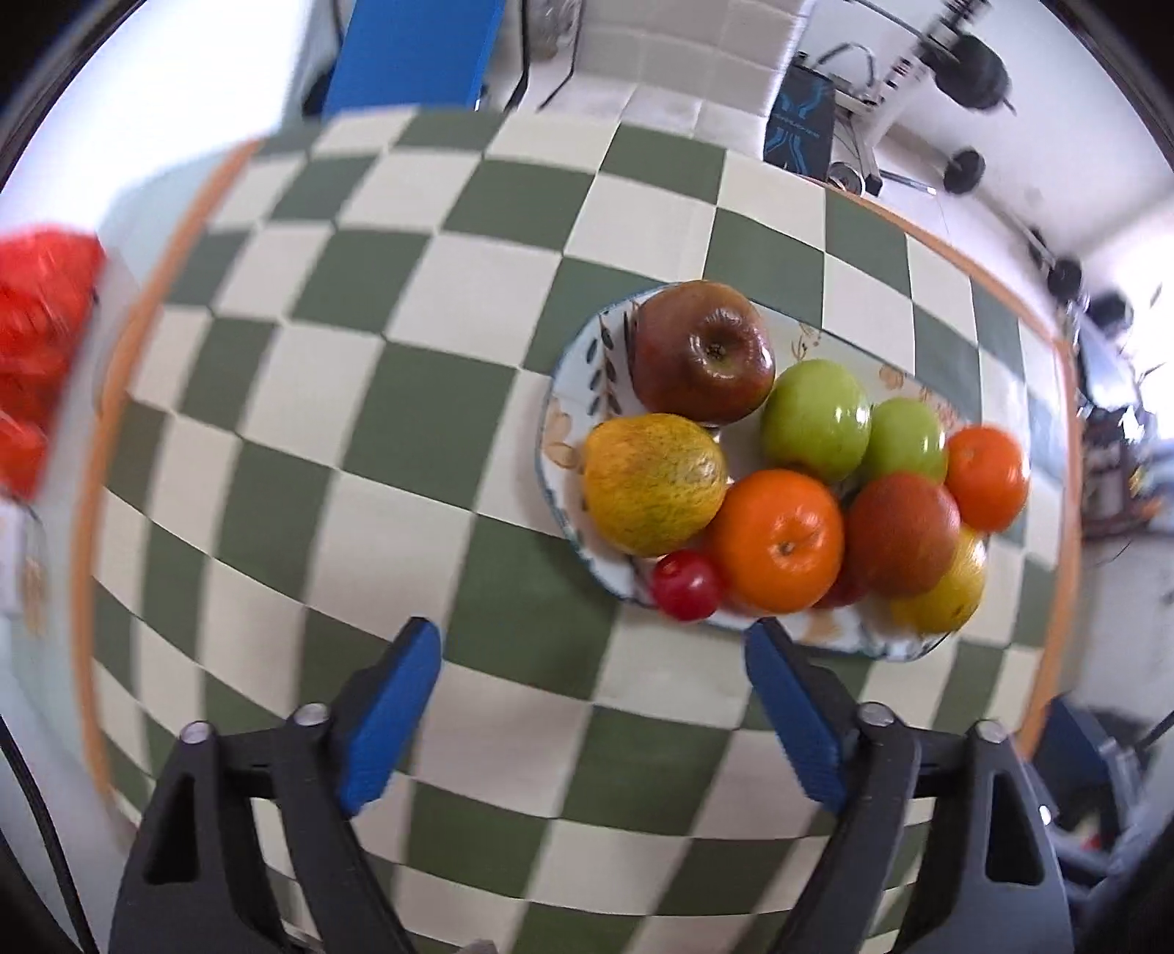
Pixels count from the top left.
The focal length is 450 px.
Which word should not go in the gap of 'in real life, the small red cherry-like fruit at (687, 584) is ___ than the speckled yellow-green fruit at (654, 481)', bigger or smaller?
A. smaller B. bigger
B
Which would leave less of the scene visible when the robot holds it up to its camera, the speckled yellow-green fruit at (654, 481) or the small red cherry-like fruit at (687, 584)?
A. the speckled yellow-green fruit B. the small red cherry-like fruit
A
